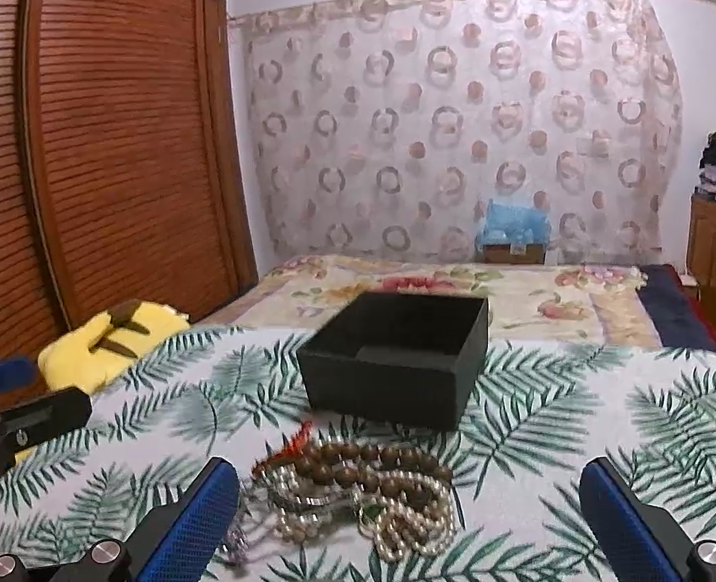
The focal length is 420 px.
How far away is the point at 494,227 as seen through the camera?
6.803 feet

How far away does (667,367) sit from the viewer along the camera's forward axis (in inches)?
12.37

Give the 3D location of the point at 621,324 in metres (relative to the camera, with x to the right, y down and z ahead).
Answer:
(0.700, 0.073, 0.969)

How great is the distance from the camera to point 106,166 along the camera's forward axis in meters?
0.957

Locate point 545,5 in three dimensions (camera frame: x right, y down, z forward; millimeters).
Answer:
(868, -1495, 1628)

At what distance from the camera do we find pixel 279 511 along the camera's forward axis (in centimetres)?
24.2

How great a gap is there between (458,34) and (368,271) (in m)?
1.366

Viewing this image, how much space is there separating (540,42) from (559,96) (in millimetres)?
306

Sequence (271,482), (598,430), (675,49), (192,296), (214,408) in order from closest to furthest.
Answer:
1. (271,482)
2. (598,430)
3. (214,408)
4. (192,296)
5. (675,49)

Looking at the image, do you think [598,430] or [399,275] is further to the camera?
[399,275]

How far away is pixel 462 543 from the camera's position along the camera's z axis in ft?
0.663

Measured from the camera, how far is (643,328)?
3.048 feet

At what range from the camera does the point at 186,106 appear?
1241 millimetres

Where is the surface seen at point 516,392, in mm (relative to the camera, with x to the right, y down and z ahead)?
(132, 83, 326)

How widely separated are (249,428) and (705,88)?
246.3 centimetres

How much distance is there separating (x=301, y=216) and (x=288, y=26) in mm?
1152

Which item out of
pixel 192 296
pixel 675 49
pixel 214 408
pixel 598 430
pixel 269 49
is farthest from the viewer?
pixel 269 49

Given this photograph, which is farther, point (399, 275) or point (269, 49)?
point (269, 49)

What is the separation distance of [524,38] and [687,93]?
2.939ft

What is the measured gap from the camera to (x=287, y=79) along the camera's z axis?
85.42 inches

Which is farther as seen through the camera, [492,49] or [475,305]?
[492,49]

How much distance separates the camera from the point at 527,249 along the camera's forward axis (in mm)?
1898

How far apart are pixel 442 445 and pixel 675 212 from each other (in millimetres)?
2238
